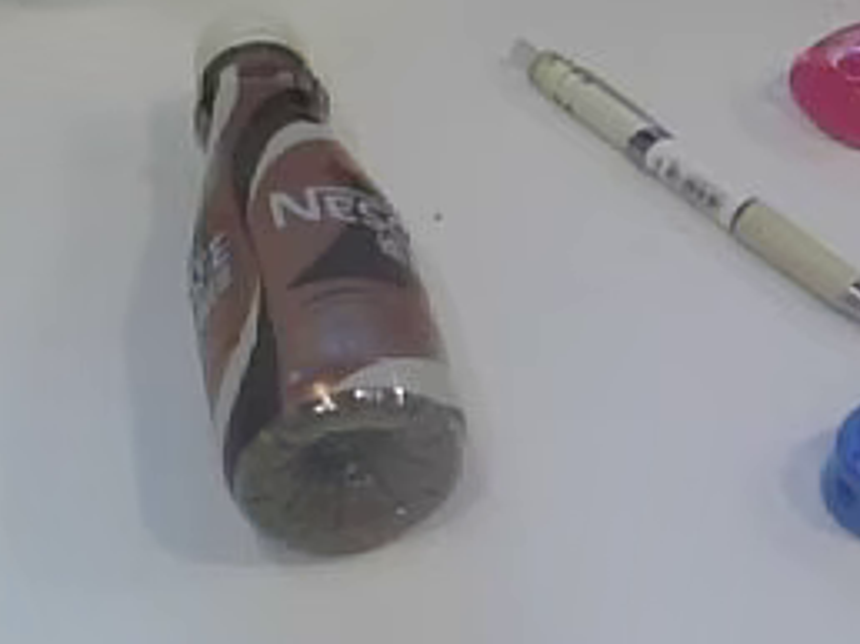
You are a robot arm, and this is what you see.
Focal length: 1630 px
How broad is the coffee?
0.056 metres

